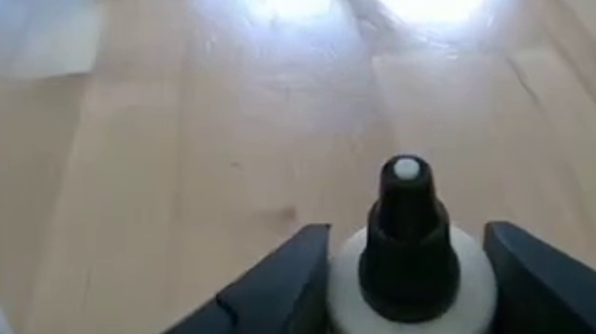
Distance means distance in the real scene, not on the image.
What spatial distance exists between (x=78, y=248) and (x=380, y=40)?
0.182 m

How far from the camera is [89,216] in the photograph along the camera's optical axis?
0.245 metres

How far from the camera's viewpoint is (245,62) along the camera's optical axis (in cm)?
31.6

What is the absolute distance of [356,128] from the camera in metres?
0.270

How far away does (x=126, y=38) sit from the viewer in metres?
0.343

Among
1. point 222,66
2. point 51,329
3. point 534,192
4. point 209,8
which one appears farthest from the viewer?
point 209,8

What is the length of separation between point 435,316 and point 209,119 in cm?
21.3

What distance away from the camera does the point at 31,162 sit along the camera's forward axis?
0.894 feet

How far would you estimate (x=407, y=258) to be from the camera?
0.266 feet

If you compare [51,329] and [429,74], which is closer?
[51,329]

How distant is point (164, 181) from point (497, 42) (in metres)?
0.182

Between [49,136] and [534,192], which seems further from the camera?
[49,136]

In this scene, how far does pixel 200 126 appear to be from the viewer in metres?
0.280

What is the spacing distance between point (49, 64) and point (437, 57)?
203 millimetres

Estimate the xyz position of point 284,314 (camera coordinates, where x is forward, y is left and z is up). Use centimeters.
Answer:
(7.2, 0.1, -1.7)

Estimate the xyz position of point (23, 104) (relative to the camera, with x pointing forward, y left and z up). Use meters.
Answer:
(0.305, 0.133, 0.031)

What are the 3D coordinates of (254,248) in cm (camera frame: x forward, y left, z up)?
(22.5, 1.5, -3.0)

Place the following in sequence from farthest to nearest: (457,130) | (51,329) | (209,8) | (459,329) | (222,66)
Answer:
(209,8) → (222,66) → (457,130) → (51,329) → (459,329)

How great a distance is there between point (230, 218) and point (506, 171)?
11.2 cm

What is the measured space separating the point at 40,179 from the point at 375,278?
0.705 ft

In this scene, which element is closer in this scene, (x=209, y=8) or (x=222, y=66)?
(x=222, y=66)

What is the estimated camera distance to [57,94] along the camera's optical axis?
1.011ft

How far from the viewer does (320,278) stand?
89 millimetres
